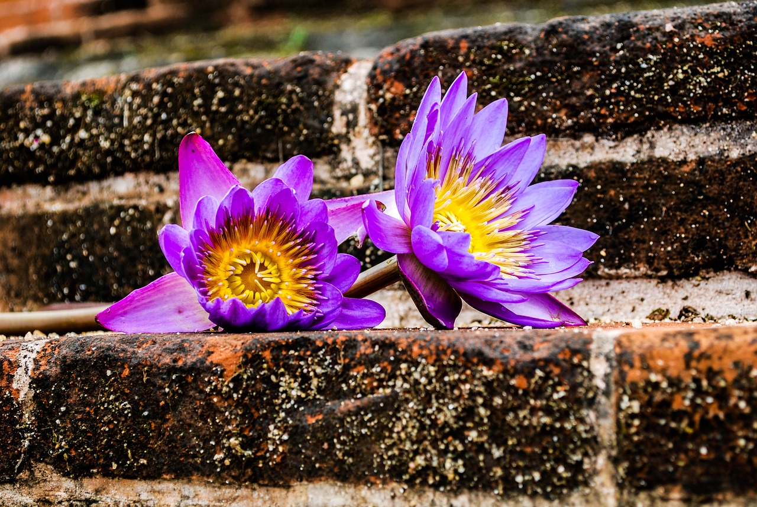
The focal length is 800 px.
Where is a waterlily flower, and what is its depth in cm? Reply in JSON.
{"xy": [250, 255], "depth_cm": 33.2}
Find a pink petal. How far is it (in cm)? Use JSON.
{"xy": [429, 292], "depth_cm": 32.6}
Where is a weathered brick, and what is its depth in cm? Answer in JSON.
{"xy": [326, 406], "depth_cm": 29.3}
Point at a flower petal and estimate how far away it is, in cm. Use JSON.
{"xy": [529, 311], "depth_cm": 33.5}
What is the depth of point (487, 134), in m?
0.36
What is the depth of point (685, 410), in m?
0.26
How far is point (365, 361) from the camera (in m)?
0.29
